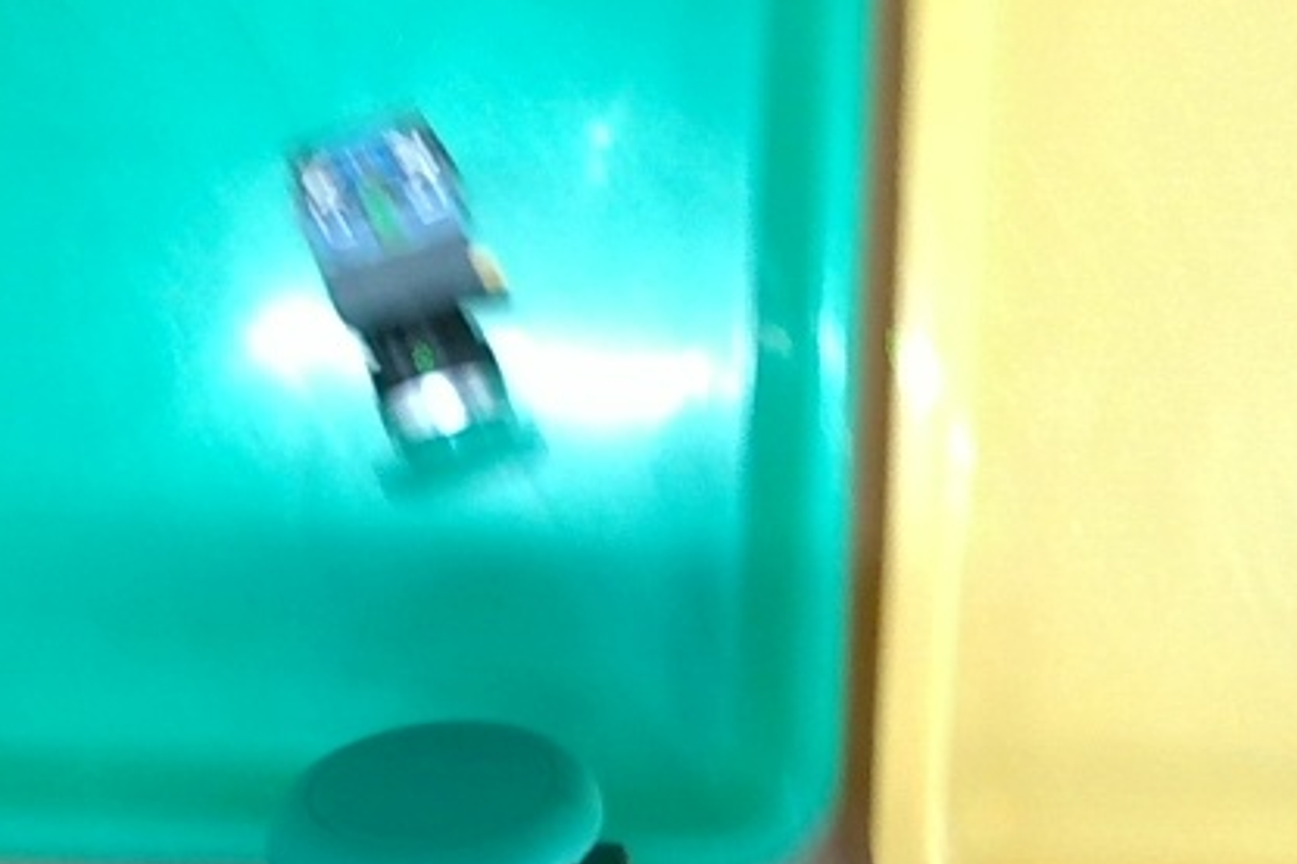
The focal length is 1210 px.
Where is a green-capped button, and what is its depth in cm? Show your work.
Position in the image: (425, 825)
Edges: (275, 825), (600, 825)
Apparent span = 600 - 275 = 325 px
Real span: about 3.8 cm
Depth = focal length * real span / apparent span = 1210 * 3.8 / 325 = 14.1 cm
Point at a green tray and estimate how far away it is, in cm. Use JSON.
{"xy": [91, 553], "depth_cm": 29.5}
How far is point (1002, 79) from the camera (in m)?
0.293
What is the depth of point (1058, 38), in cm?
29.3
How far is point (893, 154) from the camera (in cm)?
28.2
